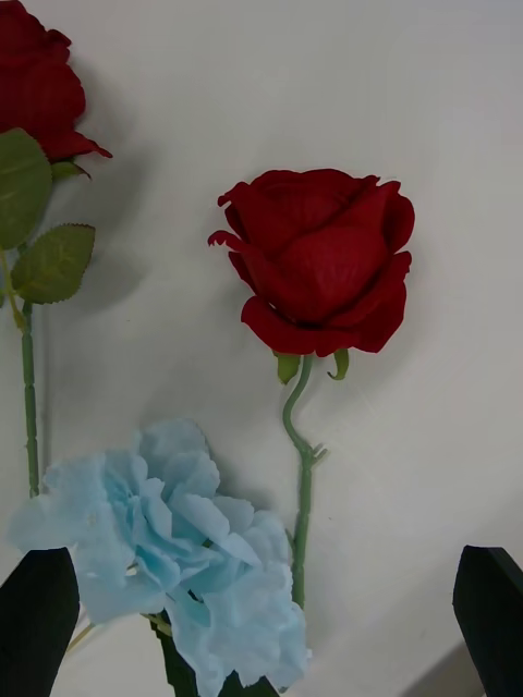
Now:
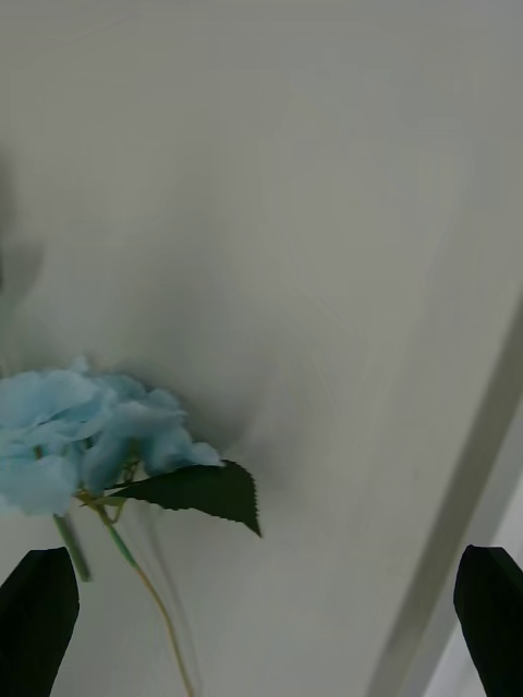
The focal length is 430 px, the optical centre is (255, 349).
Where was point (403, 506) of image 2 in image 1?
[399, 660]
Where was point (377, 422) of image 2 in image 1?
[413, 581]
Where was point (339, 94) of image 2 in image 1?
out of view
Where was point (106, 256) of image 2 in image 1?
[216, 316]
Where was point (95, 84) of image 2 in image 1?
[290, 140]
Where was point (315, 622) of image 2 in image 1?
out of view
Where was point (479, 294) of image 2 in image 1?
out of view
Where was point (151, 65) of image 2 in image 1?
[362, 156]
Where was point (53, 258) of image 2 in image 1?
[154, 289]
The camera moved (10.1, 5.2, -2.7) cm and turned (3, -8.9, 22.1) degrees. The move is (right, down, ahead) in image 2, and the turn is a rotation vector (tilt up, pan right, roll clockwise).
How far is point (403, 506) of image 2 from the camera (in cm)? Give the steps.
Same point in image 1: (399, 660)
Lens distortion: small
With the camera's turn undone = (399, 660) rotated by (-3, 8.9, -22.1) degrees = (614, 624)
Disparity in x = 614 − 403 = 211 px
Pixels from centre = 614 − 255 = 359 px
Depth = (focal length × move right − pixels from centre × move ahead) / disparity = (430 × 10.1 − 359 × (-2.7)) / 211 = (4343 − (-969.3)) / 211 = 5312.3 / 211 = 25.2 cm
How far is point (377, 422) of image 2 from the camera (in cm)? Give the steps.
Same point in image 1: (413, 581)
Lens distortion: small
With the camera's turn undone = (413, 581) rotated by (-3, 8.9, -22.1) degrees = (591, 533)
Disparity in x = 591 − 377 = 214 px
Pixels from centre = 591 − 255 = 336 px
Depth = (focal length × move right − pixels from centre × move ahead) / disparity = (430 × 10.1 − 336 × (-2.7)) / 214 = (4343 − (-907.2)) / 214 = 5250.2 / 214 = 24.5 cm
